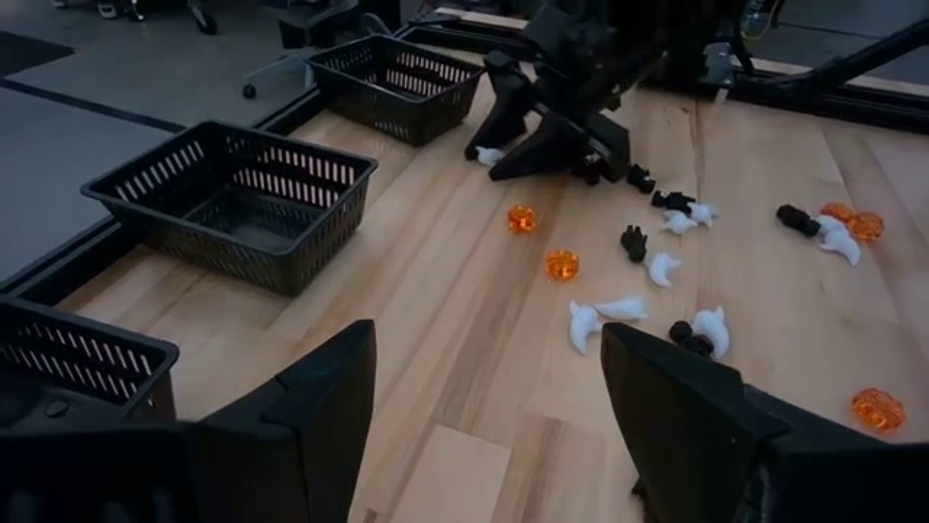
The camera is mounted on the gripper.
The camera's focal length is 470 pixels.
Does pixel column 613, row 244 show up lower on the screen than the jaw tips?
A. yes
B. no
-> B.
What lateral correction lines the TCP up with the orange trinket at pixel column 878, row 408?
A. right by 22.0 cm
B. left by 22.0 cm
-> A.
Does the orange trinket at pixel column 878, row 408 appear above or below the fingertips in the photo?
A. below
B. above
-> A.
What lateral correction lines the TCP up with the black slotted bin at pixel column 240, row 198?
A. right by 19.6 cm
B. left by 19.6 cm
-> B.
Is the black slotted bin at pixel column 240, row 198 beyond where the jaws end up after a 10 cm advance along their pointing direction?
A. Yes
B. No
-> A.
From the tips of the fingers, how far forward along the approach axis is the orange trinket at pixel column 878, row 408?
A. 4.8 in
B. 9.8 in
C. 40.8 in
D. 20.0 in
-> A.
